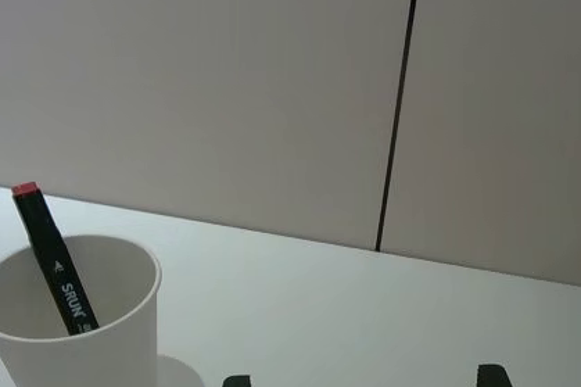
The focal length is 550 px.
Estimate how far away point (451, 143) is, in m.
0.463
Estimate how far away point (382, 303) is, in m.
0.476
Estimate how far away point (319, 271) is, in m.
0.503
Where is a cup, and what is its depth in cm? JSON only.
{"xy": [71, 358], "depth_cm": 25.4}
